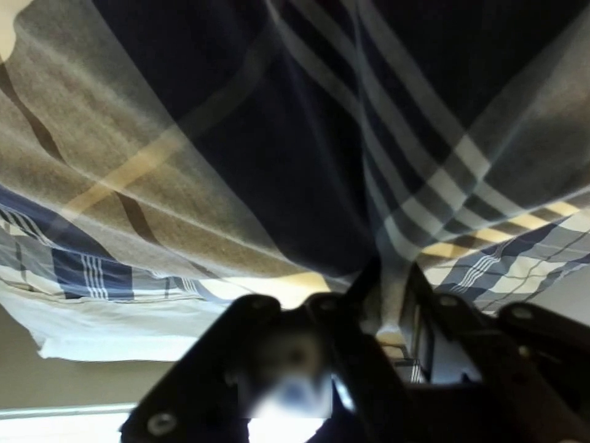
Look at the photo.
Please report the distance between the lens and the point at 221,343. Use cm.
10.6 centimeters.
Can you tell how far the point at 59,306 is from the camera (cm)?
114.1 centimeters.
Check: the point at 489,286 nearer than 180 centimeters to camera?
Yep.
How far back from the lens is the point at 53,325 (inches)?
48.3 inches.
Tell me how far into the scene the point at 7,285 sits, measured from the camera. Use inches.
42.0 inches.
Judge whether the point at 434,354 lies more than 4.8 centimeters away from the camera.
Yep.
